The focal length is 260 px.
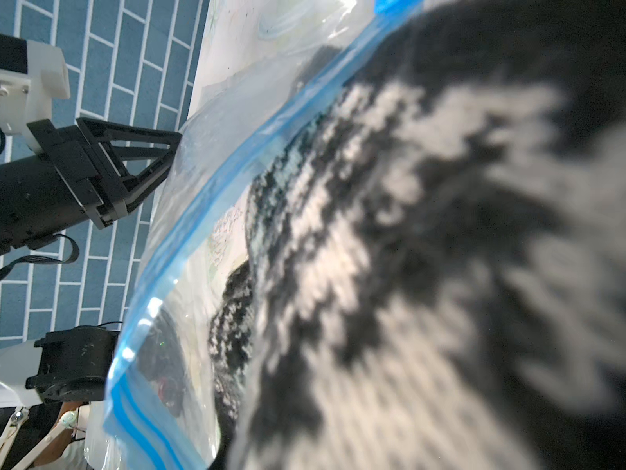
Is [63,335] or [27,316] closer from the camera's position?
[63,335]

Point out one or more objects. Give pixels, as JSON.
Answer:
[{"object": "zip strip", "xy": [190, 228]}, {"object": "scarf", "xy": [406, 285]}]

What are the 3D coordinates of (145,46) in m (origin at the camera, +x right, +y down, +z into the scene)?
(-0.319, -0.335, 0.515)

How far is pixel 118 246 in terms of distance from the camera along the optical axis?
0.594 meters

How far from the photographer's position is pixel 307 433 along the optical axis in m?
0.059

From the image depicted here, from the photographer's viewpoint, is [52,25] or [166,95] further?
[166,95]

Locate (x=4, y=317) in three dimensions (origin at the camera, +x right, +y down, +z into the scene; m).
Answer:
(-0.614, 0.152, 0.528)

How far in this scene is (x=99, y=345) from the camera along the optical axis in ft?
1.177

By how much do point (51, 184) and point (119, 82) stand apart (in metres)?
0.444

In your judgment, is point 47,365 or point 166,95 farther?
point 166,95

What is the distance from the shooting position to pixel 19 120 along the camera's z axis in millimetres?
190

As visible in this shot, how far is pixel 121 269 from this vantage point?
61.4 centimetres

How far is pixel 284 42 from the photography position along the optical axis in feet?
0.868

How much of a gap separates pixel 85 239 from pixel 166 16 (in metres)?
0.444

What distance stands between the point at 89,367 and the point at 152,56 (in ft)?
1.698

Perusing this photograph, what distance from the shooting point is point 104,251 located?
581mm

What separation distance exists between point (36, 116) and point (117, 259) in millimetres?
490

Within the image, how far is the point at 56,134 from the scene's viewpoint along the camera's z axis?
0.609ft
